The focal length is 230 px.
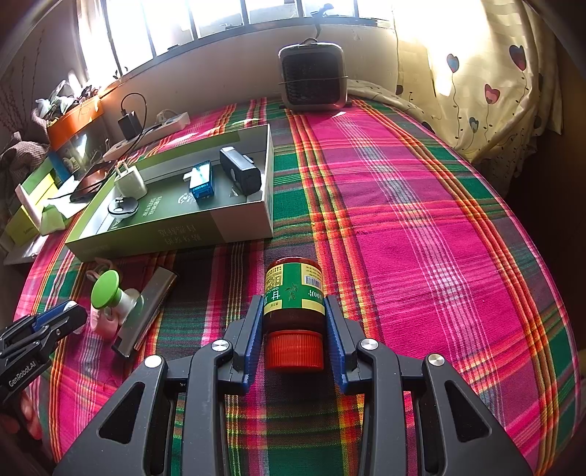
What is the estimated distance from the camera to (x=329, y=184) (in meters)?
0.202

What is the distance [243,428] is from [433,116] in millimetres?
615

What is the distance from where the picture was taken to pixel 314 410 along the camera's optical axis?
3.59 inches

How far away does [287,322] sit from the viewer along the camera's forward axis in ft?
0.315

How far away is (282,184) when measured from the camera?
0.211m

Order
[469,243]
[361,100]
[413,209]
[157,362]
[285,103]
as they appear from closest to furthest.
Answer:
1. [157,362]
2. [469,243]
3. [413,209]
4. [285,103]
5. [361,100]

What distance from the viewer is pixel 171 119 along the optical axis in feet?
1.394

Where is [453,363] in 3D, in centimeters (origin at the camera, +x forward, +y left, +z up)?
(9.1, -9.3, -6.7)

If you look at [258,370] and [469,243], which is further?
[469,243]

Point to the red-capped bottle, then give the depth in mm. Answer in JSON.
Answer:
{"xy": [294, 293], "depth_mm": 104}

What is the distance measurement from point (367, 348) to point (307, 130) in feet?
0.985

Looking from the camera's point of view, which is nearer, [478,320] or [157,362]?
[157,362]

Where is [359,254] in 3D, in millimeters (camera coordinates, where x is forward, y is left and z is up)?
(149, -46, -6)

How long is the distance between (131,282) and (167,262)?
0.134ft

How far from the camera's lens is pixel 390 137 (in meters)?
0.263

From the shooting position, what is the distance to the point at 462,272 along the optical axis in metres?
0.126

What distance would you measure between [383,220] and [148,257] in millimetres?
202

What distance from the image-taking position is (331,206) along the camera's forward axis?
0.597 ft
